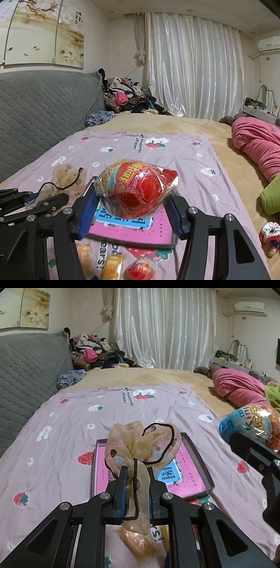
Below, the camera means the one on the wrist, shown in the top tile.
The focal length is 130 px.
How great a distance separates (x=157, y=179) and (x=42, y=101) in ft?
3.191

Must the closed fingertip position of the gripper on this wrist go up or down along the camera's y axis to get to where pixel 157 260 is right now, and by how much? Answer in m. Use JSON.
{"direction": "down", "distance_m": 0.228}

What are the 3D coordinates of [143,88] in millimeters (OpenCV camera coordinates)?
(81, -1028, 2510)

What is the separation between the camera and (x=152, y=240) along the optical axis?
264mm

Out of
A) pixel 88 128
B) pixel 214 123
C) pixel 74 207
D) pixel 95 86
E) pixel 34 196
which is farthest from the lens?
pixel 95 86

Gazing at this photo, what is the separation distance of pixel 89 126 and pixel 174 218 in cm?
123.4

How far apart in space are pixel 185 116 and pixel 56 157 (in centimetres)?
221.4

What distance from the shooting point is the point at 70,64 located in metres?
1.217

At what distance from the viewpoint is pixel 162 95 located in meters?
2.363

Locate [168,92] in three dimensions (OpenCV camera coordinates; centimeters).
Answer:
(52.9, -89.3, 232.4)

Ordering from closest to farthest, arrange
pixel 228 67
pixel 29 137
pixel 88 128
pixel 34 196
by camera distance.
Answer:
pixel 34 196 → pixel 29 137 → pixel 88 128 → pixel 228 67

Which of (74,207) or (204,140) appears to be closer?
(74,207)

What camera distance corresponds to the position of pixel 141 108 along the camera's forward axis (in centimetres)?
186.0

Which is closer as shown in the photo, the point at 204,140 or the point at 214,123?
the point at 204,140

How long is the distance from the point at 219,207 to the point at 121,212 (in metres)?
0.412

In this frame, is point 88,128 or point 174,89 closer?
point 88,128

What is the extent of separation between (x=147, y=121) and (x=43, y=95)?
96.2 cm

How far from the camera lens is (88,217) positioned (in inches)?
2.89

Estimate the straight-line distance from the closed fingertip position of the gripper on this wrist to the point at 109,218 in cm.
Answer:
28.2

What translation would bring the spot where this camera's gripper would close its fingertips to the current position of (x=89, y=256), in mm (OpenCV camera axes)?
(-101, 211, 64)

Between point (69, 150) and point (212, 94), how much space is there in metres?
2.669

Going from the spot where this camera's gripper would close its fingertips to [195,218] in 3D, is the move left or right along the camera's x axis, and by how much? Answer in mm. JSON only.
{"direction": "right", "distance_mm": 42}

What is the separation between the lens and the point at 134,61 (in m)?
2.349

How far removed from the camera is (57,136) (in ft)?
2.804

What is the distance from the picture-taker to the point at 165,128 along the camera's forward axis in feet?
3.638

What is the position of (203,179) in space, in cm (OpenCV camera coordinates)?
(26.0, 15.3, 47.8)

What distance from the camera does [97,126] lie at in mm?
1159
